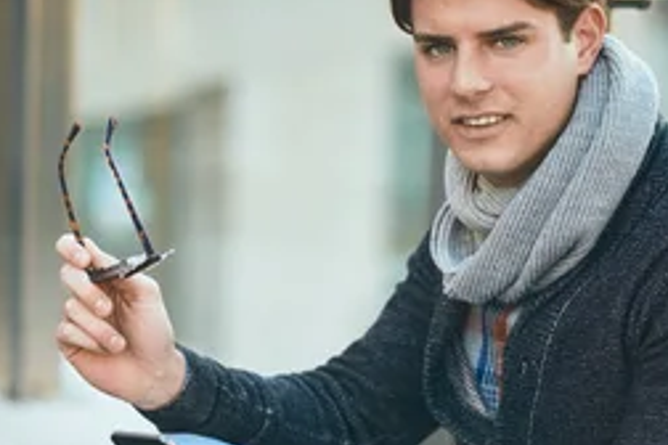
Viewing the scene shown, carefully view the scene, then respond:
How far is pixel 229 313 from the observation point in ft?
24.4

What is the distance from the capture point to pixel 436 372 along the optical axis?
2.45m

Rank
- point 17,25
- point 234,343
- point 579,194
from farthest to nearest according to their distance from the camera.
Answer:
point 234,343 → point 17,25 → point 579,194

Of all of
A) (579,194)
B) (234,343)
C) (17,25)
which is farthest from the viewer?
(234,343)

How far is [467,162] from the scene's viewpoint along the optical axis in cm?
226

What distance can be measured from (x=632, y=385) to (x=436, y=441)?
77 cm

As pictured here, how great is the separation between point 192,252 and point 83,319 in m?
4.85

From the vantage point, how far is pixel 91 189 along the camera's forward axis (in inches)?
180

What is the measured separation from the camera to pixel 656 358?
2.09 metres

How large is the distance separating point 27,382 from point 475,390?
165 cm

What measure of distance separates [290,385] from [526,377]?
15.0 inches

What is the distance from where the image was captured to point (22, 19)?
3.92m

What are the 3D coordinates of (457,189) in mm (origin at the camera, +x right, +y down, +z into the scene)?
(115, -31, 2303)

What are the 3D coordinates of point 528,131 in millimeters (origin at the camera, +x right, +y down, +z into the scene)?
(174, -82, 2220)

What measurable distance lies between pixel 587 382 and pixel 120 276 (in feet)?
1.56

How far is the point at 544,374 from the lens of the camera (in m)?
2.20

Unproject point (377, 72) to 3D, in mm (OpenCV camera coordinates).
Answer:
(149, -510, 8460)

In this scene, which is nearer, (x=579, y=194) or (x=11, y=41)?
(x=579, y=194)

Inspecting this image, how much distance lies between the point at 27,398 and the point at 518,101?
1.89 m

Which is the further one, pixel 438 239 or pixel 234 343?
pixel 234 343

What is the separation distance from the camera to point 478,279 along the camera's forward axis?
224 cm

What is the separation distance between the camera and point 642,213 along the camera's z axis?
85.2 inches
